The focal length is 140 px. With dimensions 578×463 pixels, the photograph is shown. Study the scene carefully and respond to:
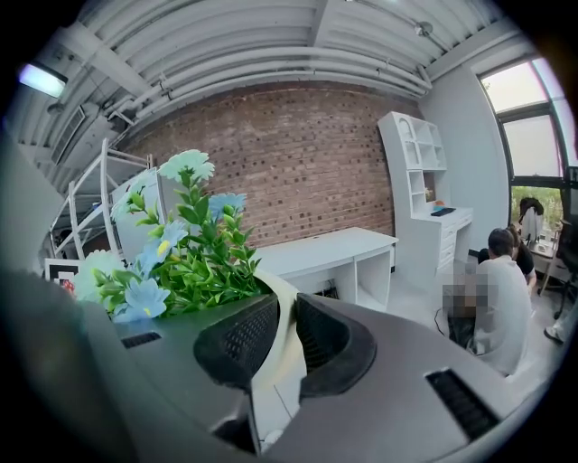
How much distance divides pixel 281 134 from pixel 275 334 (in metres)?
1.505

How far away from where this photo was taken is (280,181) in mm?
1271

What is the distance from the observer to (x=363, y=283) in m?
1.299

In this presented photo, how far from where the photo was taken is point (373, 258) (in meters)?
1.075

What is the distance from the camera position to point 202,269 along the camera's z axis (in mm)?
111

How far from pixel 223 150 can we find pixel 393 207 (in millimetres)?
2022

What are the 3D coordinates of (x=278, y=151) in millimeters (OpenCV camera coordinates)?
(-105, -767, 1215)

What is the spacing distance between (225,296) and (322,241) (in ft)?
3.642

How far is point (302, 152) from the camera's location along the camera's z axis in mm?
1238

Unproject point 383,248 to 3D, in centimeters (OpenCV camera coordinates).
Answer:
(65.0, 12.5, 83.0)

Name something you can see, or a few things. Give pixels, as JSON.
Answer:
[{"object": "flowers", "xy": [181, 253]}]

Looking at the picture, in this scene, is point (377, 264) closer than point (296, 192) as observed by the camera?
Yes

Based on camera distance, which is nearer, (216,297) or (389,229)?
(216,297)

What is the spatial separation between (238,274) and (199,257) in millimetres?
42

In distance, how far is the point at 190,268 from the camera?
0.360 ft

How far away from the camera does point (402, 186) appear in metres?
1.174

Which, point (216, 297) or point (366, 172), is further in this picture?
point (366, 172)

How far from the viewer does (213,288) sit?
107mm
